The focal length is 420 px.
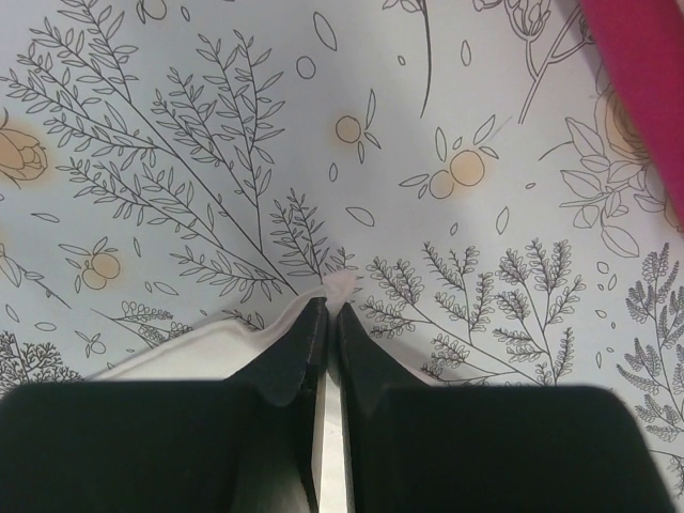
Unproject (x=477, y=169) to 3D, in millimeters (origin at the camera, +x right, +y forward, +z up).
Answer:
(48, 141, 31)

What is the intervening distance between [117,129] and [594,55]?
15.0 cm

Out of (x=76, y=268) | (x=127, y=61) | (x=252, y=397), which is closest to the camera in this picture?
(x=252, y=397)

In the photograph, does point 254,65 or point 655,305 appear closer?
point 254,65

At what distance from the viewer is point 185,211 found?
142mm

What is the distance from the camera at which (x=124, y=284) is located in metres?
0.15

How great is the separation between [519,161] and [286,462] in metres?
0.12

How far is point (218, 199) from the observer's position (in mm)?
141

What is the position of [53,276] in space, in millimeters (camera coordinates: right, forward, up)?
(-101, 149, -6)

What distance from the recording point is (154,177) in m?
0.14

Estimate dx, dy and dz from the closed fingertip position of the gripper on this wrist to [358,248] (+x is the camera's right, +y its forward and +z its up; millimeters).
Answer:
(10, 1, 22)

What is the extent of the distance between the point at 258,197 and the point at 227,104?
3.1cm

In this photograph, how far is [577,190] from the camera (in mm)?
146

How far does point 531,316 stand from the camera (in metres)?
0.17

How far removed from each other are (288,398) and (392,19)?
0.11 m

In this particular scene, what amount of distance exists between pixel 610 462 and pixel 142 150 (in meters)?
0.14

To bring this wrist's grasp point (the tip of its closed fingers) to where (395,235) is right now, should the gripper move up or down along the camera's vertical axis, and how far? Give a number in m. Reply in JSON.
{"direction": "up", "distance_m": 0.027}

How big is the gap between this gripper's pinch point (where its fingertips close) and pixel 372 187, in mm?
46

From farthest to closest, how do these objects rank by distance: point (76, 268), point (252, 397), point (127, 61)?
point (76, 268), point (127, 61), point (252, 397)

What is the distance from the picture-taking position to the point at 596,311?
167mm

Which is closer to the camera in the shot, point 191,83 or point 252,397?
point 252,397

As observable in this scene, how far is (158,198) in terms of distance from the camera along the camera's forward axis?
0.458 feet

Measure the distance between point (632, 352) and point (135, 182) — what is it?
0.680 ft

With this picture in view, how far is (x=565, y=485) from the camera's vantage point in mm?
29

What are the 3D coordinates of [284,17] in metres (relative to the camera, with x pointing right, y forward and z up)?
(-0.014, 0.120, 0.070)

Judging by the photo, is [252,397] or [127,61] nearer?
[252,397]

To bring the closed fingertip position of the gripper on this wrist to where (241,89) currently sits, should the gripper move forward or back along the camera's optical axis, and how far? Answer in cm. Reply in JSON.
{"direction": "back", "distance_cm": 2.2}
